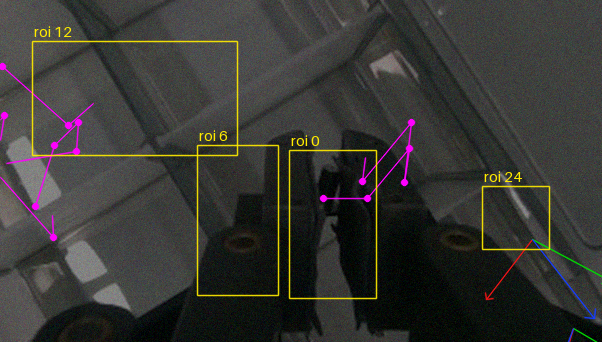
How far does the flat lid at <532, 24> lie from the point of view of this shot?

146 millimeters

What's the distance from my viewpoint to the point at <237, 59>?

145 millimeters

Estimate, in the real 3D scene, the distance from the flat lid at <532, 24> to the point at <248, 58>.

92 millimeters

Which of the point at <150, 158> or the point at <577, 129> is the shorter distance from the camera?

the point at <150, 158>

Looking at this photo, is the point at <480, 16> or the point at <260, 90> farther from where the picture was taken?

the point at <480, 16>

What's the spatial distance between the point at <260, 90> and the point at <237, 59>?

37 millimeters

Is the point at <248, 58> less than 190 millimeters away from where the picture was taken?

yes

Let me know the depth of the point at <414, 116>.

149 millimeters

